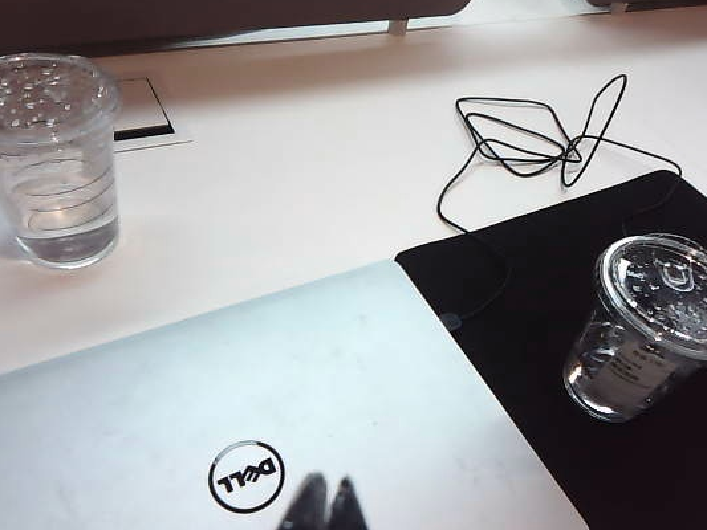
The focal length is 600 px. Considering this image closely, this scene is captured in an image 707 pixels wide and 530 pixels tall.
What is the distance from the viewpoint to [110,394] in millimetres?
361

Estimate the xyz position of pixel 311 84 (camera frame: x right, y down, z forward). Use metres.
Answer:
(-0.046, -0.198, 0.659)

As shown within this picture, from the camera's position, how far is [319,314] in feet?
1.38

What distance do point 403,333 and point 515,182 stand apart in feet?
0.82

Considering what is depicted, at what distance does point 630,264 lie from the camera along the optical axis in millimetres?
360

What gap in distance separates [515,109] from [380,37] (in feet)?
0.66

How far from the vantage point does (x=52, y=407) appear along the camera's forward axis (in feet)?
1.15

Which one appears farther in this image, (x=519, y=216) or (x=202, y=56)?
(x=202, y=56)

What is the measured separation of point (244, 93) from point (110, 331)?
313mm

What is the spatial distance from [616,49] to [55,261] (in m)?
0.77

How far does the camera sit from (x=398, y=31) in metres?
0.77

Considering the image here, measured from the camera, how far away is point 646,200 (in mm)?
596

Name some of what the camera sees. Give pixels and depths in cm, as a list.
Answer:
- closed laptop [219,444]: 34.9 cm

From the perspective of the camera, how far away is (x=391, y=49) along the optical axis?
0.74m

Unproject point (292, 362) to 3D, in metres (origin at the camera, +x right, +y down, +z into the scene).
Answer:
(-0.039, 0.063, 0.392)

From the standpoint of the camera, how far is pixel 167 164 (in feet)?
1.76

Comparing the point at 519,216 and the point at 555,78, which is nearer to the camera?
the point at 519,216

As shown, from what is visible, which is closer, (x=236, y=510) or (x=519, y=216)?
(x=236, y=510)
